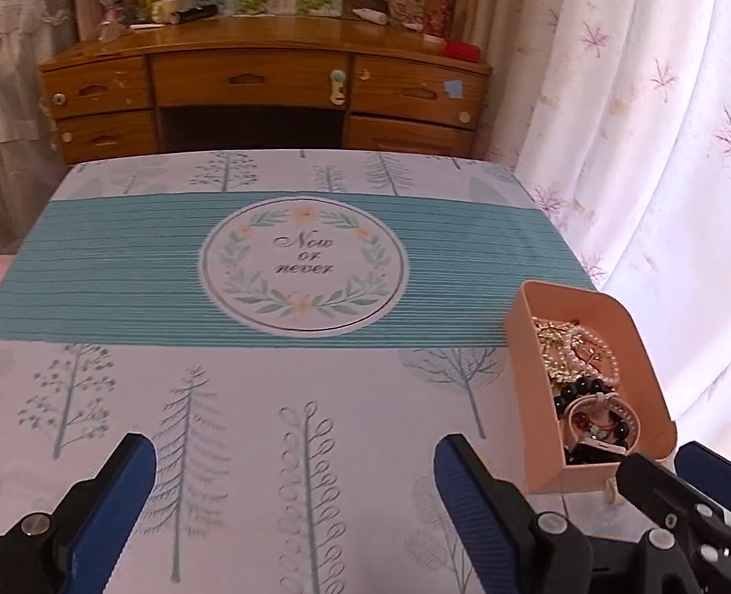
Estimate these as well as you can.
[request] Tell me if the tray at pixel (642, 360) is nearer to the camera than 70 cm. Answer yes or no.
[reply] Yes
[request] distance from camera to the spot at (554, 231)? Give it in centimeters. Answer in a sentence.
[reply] The range from the camera to the spot at (554, 231) is 52.1 cm.
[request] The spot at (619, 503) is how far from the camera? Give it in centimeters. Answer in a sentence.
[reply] Seen from the camera, the spot at (619, 503) lies at a depth of 26.6 cm.
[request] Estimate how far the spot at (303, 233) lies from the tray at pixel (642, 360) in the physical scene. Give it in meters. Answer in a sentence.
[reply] The straight-line distance between the tray at pixel (642, 360) and the spot at (303, 233) is 0.364 m.
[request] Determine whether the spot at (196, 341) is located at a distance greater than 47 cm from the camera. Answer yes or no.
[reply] No
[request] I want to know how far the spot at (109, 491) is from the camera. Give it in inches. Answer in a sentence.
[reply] The camera sees the spot at (109, 491) at a depth of 2.9 in.
